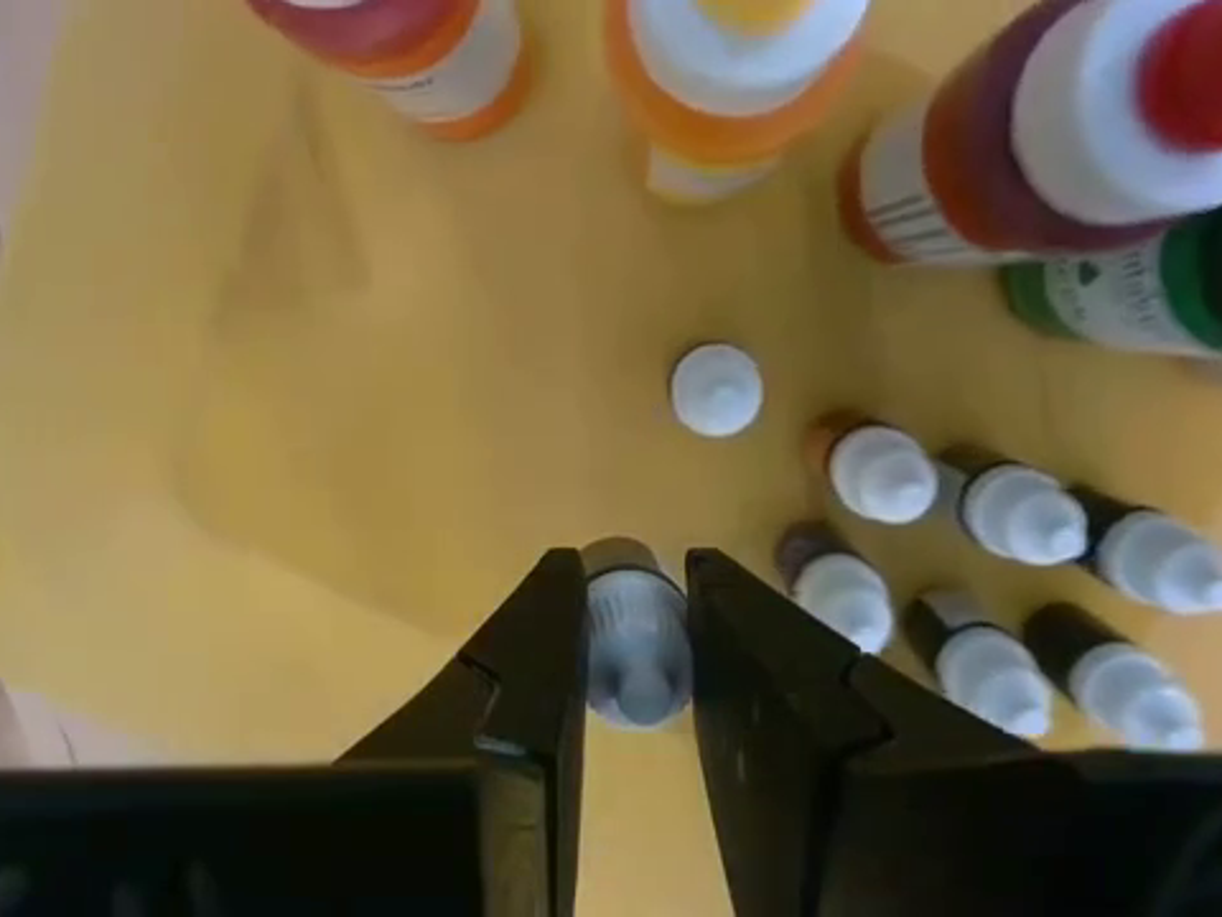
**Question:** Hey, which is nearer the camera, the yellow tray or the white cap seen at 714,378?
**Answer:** I'd say the white cap.

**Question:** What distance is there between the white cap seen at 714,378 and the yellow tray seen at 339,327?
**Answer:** The distance is about 9.4 centimeters.

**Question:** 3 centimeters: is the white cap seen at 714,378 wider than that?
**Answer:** Nope.

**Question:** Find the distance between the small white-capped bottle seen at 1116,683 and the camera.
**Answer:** Approximately 16.3 centimeters.

